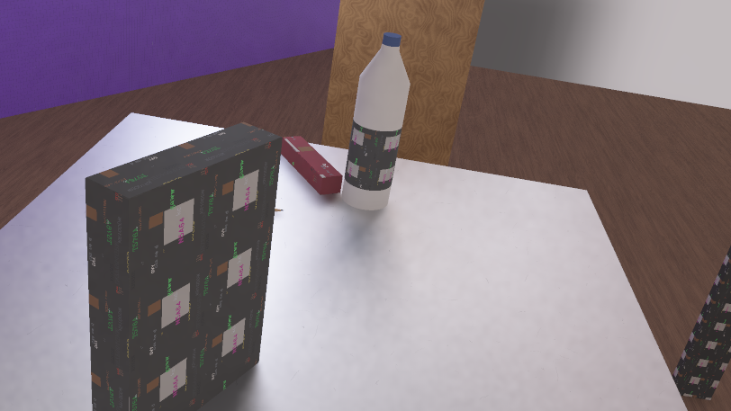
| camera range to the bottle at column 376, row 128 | 1.23 m |
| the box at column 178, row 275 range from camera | 0.69 m |
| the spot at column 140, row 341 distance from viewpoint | 0.67 m |
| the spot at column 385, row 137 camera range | 1.24 m |
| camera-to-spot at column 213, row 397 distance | 0.83 m |
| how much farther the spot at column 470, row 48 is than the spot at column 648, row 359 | 1.27 m |
